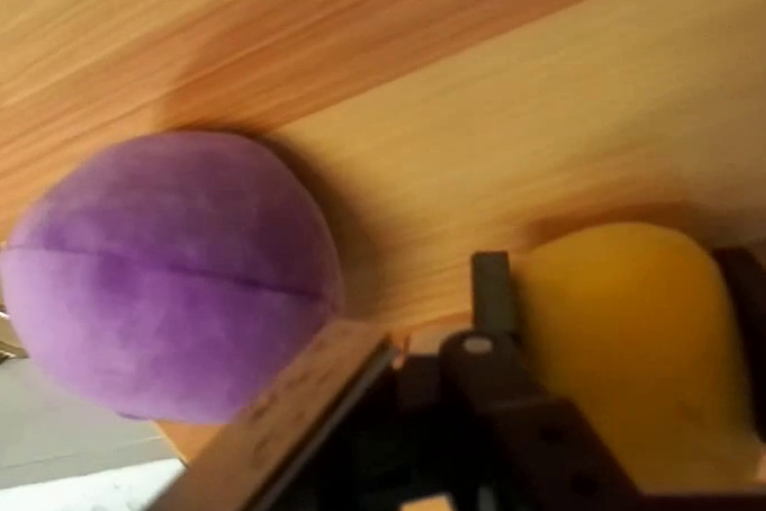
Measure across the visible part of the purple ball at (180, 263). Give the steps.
Physical size ≈ 6.1 cm
Edge pixels: (61, 384), (281, 163)
Apparent size = √((281 - 61)² + (384 - 163)²) = 312 px
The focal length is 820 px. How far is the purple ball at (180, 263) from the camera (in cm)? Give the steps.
Depth = focal length × physical size / apparent size = 820 × 6.1 / 312 = 16.0 cm
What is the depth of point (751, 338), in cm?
14.5
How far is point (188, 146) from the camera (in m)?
0.171
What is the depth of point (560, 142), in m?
0.171
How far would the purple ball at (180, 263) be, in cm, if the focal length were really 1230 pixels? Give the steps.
Depth = focal length × physical size / apparent size = 1230 × 6.1 / 312 = 24.0 cm
